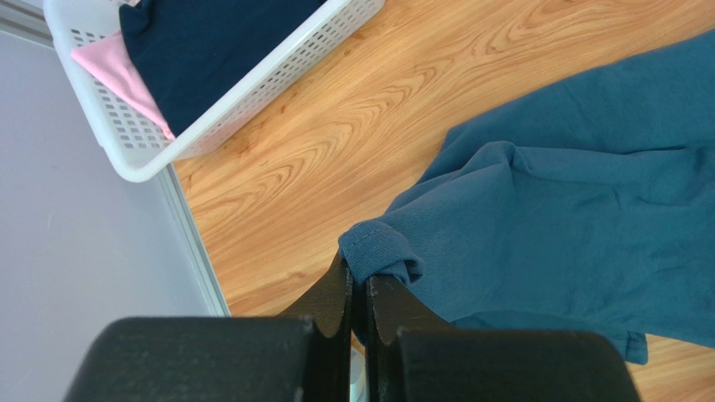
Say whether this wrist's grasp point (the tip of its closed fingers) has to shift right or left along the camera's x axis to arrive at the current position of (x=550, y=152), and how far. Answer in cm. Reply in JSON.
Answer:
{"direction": "right", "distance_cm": 15.5}

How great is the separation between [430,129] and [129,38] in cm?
35.9

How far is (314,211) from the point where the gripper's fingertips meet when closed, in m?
0.261

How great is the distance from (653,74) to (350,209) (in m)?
0.285

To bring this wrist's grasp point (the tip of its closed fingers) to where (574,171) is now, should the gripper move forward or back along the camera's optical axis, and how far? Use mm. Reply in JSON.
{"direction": "forward", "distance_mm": 139}

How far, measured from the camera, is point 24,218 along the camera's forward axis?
1.222 feet

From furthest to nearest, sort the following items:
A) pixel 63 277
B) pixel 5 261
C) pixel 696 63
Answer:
1. pixel 63 277
2. pixel 5 261
3. pixel 696 63

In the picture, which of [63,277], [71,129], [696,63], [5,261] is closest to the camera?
[696,63]

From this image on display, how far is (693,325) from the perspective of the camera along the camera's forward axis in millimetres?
276

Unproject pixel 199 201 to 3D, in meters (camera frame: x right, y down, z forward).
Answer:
(-0.209, -0.004, 0.461)

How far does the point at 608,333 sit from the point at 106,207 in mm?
563

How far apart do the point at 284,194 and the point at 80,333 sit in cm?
25.2

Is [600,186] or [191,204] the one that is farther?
[191,204]

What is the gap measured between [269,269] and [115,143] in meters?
0.209

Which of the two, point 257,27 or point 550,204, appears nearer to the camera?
point 550,204

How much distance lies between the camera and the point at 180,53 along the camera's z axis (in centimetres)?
39.6

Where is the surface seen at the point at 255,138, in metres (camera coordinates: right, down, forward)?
(-0.127, -0.078, 0.430)

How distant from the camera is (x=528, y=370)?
3.1cm

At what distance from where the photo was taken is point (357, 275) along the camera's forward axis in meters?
0.107

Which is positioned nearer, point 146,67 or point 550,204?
point 550,204

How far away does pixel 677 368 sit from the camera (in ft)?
0.958

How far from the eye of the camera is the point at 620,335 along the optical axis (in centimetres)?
30.2

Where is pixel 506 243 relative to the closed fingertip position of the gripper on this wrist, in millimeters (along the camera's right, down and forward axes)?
(121, 13, 151)

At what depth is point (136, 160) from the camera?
0.371m

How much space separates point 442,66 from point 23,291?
459 mm

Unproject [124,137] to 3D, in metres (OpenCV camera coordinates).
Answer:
(-0.251, -0.071, 0.379)

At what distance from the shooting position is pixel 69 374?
34.7 centimetres
